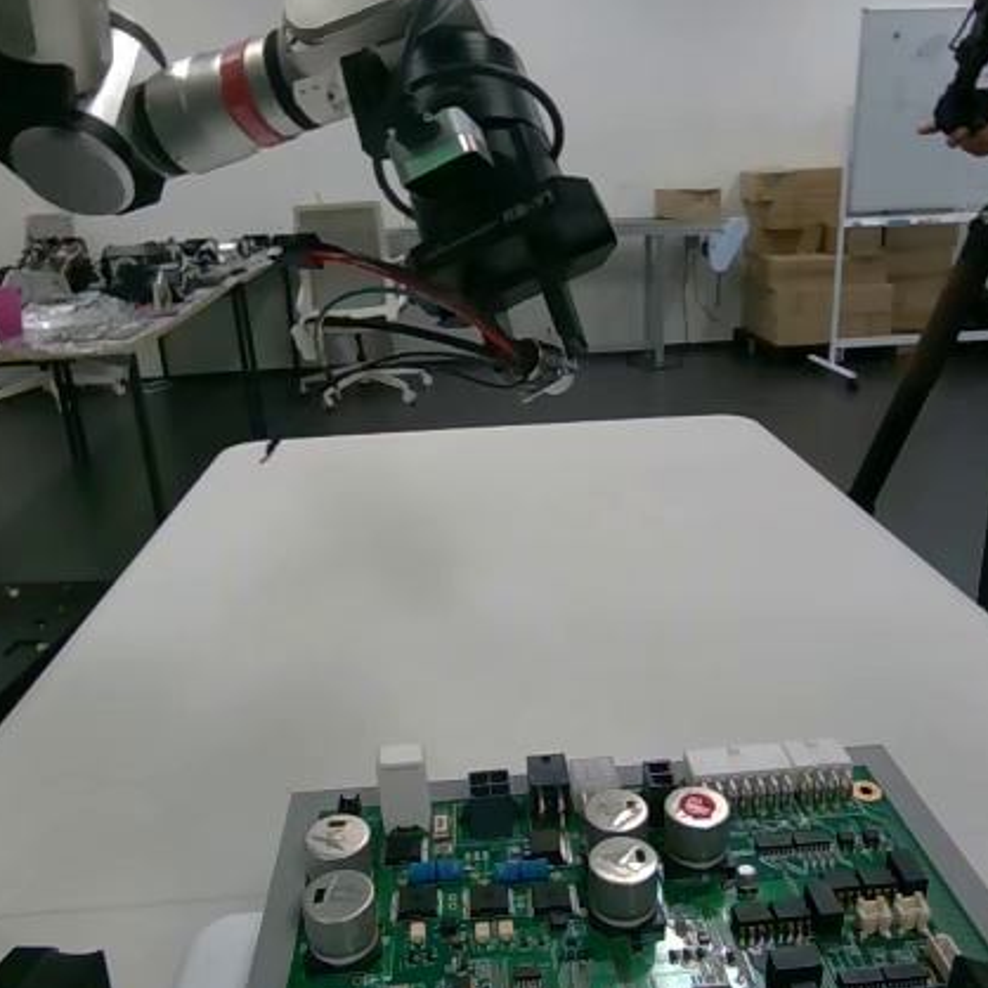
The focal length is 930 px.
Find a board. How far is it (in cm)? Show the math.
Pixel: (904, 69)
Edge pixels: (932, 10), (938, 209)
Span in pixels = sqrt((938 - 932)^2 + (209 - 10)^2) = 199 px
Real span ≈ 87.0 cm
Depth = focal length * real span / span in pixels = 930 * 87.0 / 199 = 406.6 cm
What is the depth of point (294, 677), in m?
0.66
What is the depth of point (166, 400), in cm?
490.1
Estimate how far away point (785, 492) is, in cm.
99.5
